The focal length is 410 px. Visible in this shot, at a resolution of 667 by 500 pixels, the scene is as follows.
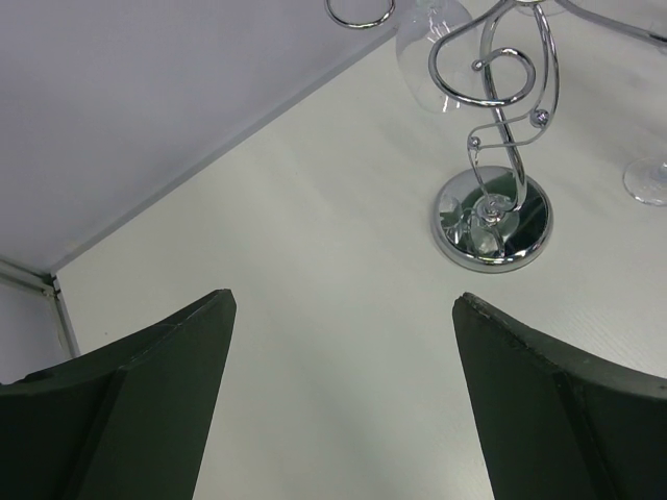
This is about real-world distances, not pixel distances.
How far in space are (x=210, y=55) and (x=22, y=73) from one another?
0.748ft

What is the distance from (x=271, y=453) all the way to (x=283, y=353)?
11.4cm

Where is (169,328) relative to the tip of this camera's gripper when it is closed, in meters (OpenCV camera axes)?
(-0.044, 0.001, -0.045)

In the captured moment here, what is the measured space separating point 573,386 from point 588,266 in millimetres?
470

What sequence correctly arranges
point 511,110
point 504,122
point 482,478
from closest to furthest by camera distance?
point 504,122 < point 482,478 < point 511,110

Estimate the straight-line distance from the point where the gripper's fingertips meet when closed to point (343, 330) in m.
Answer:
0.366

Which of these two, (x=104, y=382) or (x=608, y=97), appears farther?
(x=608, y=97)

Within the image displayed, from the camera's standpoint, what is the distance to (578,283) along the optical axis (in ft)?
1.521

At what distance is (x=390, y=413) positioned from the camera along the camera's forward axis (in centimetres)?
45.4

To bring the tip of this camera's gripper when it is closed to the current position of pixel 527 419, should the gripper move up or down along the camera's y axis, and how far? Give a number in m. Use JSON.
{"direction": "down", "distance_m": 0.018}

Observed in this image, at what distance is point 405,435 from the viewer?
17.35 inches

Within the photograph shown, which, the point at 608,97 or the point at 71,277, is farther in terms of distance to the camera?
the point at 71,277

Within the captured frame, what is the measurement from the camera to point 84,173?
60.4cm

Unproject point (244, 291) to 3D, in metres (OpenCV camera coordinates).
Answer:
(-0.130, 0.056, 0.562)

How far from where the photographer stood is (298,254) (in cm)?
56.5

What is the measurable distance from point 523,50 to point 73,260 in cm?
79.4

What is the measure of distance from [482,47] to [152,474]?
1.132 ft

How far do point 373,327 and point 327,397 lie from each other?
98 millimetres

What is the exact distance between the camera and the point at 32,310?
2.100 feet

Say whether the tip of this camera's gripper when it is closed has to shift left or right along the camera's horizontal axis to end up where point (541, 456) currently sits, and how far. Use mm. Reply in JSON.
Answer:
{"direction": "right", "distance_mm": 41}

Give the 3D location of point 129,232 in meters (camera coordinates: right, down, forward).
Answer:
(-0.340, -0.029, 0.658)

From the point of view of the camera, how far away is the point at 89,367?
7.9 centimetres

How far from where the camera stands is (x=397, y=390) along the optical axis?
1.517 feet

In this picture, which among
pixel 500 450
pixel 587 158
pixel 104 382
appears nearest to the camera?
pixel 104 382

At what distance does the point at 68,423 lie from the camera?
62 millimetres

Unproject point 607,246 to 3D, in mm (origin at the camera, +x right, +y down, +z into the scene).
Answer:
(315, -5, 473)
